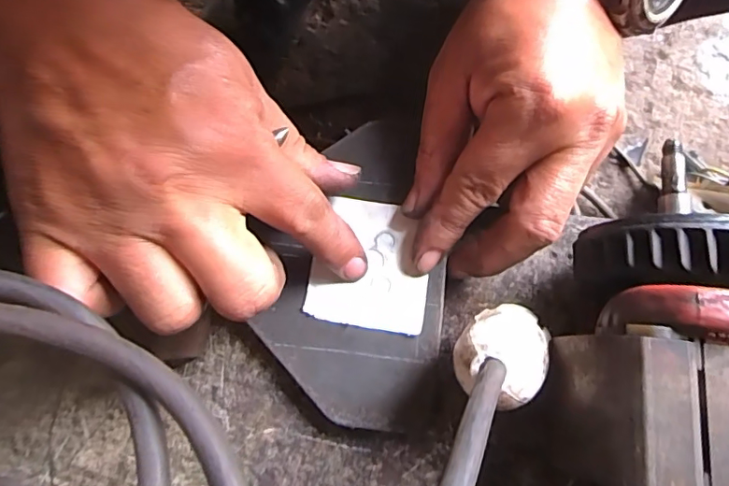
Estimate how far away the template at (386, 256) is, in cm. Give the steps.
Opposite edges: (384, 203), (362, 328)
True span ≈ 5.9 cm
Span in pixels = √((384 - 362)² + (328 - 203)²) = 127 px
Focal length ≈ 520 px
Depth = focal length · true span / span in pixels = 520 · 5.9 / 127 = 24.2 cm
